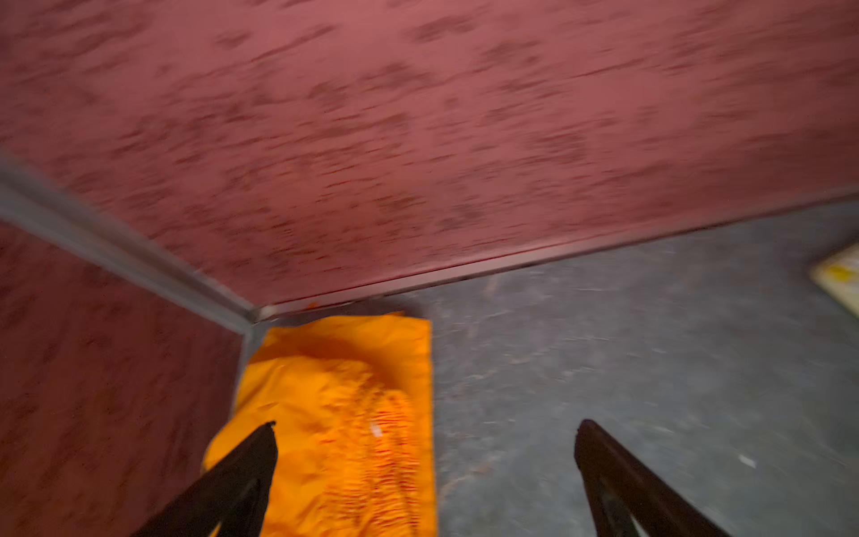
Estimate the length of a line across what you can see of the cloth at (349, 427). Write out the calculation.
Actual size ~ 25.3 cm
Edge pixels: (220, 431), (431, 425)
Apparent size = sqrt((431 - 220)**2 + (431 - 425)**2) = 211 px
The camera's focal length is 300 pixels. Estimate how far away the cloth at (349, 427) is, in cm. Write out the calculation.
Distance = focal length * actual size / apparent size = 300 * 25.3 / 211 = 36.0 cm
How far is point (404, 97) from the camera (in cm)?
28.0
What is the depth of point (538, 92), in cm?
28.9
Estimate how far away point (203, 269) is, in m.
0.466
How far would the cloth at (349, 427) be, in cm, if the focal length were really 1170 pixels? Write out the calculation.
Distance = focal length * actual size / apparent size = 1170 * 25.3 / 211 = 140.3 cm
